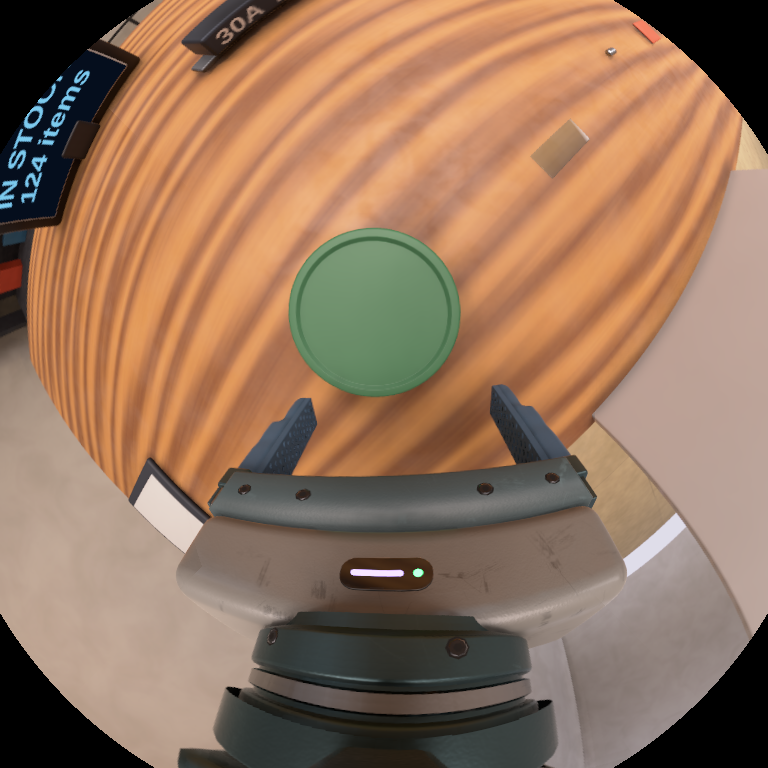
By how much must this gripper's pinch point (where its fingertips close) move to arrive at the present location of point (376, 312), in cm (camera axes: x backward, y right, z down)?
(2.4, -1.5, -5.1)

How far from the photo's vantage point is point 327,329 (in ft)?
0.47

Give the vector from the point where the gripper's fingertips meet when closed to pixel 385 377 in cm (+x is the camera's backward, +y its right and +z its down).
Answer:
(1.0, -1.0, -1.7)

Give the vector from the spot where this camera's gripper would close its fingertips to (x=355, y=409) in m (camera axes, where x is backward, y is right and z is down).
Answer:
(-0.066, -0.035, 0.008)

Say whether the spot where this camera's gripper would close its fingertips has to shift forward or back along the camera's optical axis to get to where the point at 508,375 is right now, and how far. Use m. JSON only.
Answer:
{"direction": "forward", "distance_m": 0.045}

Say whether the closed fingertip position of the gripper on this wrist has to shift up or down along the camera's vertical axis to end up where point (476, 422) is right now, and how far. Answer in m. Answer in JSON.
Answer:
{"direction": "down", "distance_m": 0.020}

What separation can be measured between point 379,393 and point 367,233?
0.09 metres

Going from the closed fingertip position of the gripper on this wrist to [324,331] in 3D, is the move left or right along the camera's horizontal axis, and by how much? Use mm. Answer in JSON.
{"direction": "left", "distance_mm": 43}

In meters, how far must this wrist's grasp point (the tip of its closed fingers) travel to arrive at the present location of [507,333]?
0.11

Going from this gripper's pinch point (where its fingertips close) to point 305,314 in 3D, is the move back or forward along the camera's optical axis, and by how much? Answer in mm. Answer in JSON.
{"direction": "back", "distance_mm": 22}

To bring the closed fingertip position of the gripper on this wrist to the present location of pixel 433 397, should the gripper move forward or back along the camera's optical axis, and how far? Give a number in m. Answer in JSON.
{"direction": "forward", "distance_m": 0.057}

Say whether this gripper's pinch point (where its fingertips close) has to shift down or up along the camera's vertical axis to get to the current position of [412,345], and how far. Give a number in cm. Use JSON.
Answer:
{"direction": "up", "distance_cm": 3.4}

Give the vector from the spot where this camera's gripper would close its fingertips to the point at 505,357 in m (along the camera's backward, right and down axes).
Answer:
(-0.039, 0.087, -0.035)

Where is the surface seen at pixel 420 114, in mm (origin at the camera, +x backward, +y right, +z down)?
(-129, 27, -203)

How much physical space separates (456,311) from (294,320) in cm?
8.8

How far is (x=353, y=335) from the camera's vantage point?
0.14m

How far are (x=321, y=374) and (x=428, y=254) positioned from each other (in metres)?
0.09

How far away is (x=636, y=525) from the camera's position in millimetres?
1555

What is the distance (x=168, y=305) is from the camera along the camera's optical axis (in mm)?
200

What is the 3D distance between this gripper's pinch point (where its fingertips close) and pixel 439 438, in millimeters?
90
